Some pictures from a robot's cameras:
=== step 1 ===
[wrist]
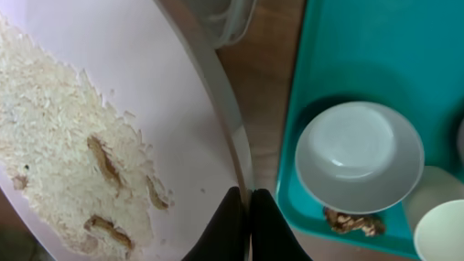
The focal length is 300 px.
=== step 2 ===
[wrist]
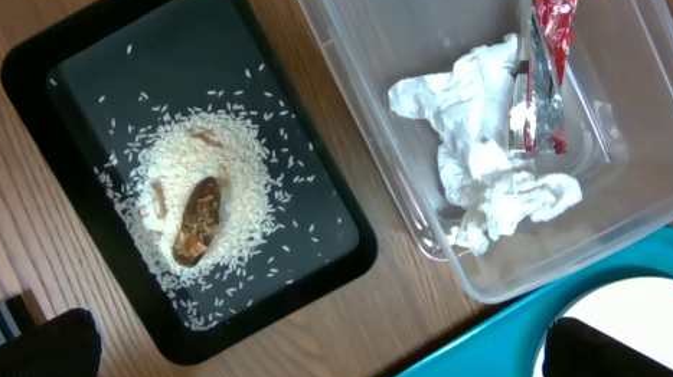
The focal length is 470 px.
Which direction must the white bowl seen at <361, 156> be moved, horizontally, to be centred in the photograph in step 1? Left.
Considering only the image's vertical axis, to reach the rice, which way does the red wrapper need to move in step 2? Down.
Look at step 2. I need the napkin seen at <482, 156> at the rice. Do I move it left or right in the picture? Left.
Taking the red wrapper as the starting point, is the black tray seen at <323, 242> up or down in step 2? Down.
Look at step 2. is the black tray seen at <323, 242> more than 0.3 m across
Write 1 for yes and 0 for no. 0
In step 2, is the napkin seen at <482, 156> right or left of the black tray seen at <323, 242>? Right.
